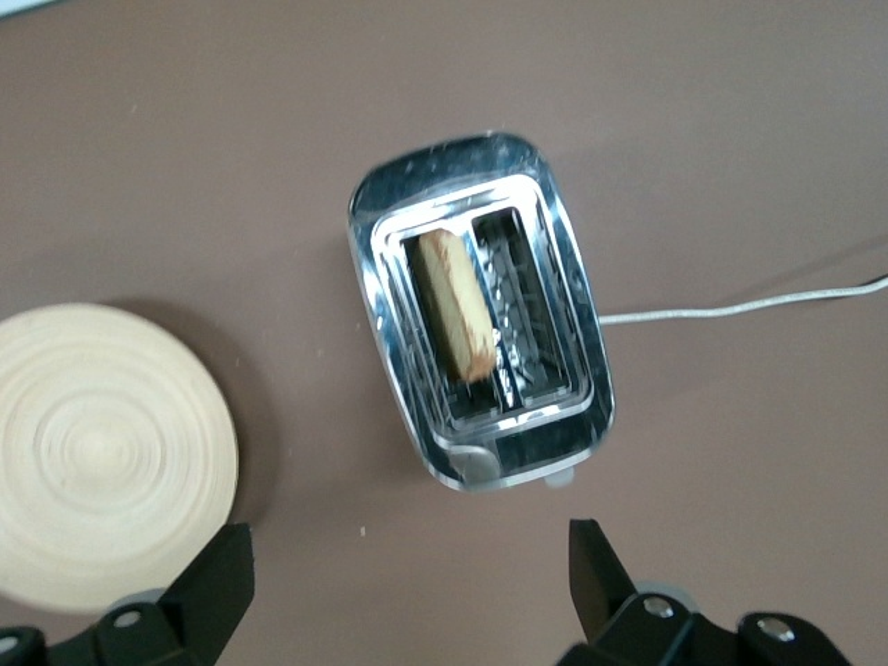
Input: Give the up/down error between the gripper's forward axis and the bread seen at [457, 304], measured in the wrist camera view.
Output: 5.6 centimeters up
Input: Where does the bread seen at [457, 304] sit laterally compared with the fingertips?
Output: 1.9 centimeters to the right
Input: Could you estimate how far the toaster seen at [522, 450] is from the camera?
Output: 39.1 centimeters
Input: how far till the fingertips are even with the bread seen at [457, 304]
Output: 21.3 centimeters
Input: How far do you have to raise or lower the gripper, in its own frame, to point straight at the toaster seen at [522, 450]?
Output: 5.0 centimeters down
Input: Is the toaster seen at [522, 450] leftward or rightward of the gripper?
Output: right
